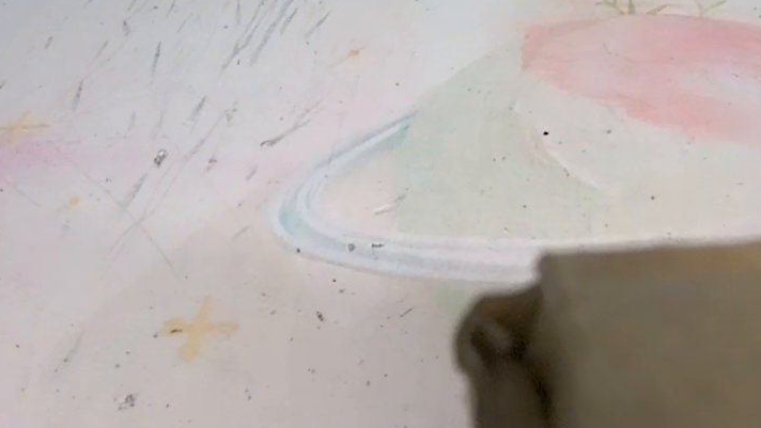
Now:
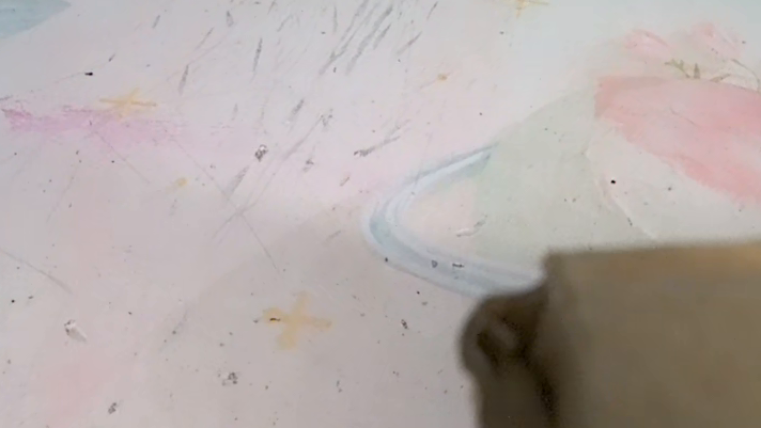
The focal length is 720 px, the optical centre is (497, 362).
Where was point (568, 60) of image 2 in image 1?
[491, 16]
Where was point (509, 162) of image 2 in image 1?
[431, 129]
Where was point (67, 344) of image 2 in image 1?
out of view
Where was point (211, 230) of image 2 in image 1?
[106, 245]
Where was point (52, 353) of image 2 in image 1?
out of view
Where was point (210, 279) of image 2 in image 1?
[104, 297]
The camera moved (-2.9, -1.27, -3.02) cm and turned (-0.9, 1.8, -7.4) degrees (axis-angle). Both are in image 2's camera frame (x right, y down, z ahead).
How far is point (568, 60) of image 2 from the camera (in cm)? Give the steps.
Same point in image 1: (491, 16)
Lens distortion: small, but non-square pixels can throw off triangulation
Depth by eye ≈ 35.7 cm
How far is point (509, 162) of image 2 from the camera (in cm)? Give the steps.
Same point in image 1: (431, 129)
Lens distortion: small, but non-square pixels can throw off triangulation
Depth by eye ≈ 31.5 cm
